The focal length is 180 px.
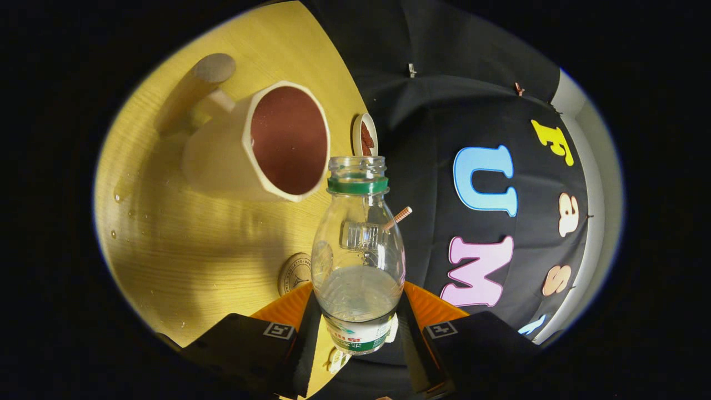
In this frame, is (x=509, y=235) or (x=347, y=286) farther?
(x=509, y=235)

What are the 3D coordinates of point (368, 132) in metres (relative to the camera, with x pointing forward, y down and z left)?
(0.573, -0.293, -0.030)

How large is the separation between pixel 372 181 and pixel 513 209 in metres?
0.751

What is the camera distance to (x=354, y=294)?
93mm

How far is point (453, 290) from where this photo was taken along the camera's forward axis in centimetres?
55.4

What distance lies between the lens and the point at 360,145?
495 millimetres

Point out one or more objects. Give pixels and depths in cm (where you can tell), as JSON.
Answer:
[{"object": "small round dish", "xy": [365, 135], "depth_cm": 54.0}, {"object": "wooden table", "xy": [183, 250]}, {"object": "cream cup", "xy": [266, 144]}, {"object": "striped straw-like stick", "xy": [401, 215]}, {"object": "clear plastic bottle", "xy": [358, 250]}, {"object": "round wooden coaster", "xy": [293, 272]}]

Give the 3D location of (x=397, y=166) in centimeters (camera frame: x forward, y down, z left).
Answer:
(70.6, -18.9, -15.2)

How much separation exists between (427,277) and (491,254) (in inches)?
10.65

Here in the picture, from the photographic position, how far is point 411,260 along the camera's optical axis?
24.39 inches

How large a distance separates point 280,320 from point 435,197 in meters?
0.655

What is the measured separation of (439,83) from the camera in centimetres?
68.6

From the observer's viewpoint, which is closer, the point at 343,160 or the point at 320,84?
the point at 343,160

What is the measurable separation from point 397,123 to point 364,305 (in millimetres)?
887

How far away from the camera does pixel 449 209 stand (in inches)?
24.06

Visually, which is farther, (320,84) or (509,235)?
(509,235)

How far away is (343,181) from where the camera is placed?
8.9 cm

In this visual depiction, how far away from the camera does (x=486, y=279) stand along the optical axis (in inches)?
20.61
